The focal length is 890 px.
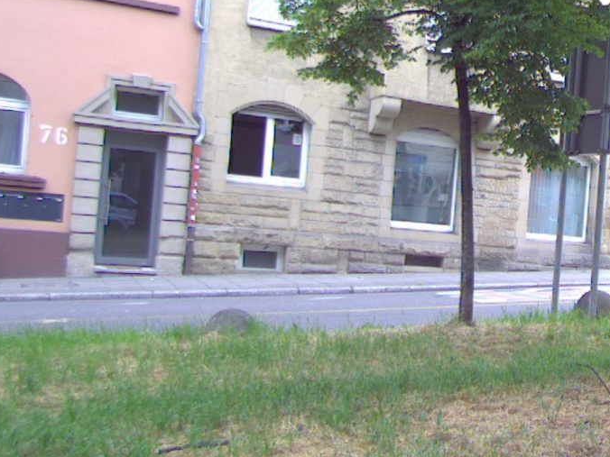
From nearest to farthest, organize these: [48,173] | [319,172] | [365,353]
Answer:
[365,353], [48,173], [319,172]

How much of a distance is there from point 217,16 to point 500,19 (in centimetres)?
1156

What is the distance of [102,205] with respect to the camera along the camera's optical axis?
17.8 m

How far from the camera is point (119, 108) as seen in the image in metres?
17.7

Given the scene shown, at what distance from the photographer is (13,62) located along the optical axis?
669 inches

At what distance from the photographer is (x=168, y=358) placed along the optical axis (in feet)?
21.1

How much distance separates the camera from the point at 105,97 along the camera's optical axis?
1746 cm

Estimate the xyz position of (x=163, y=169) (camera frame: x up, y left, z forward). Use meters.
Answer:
(1.04, 2.49, 17.64)

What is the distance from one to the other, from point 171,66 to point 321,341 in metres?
11.4

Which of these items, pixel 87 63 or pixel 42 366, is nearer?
pixel 42 366

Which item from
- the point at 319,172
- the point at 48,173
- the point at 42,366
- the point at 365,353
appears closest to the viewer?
the point at 42,366

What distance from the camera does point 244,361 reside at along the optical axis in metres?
6.29

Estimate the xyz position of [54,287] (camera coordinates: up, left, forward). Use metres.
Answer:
(-0.86, 3.64, 14.86)

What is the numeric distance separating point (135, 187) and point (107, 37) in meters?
2.66

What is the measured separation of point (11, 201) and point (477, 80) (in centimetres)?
1064

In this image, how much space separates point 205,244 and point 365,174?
3461 mm

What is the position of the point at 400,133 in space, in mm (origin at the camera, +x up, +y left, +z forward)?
(1967, -2051, 19260)

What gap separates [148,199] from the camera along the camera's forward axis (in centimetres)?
1795

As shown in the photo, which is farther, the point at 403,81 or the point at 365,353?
the point at 403,81

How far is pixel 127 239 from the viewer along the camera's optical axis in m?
17.9

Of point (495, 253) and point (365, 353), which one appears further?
point (495, 253)

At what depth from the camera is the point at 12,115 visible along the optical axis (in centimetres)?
1757

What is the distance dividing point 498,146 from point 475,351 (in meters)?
2.60
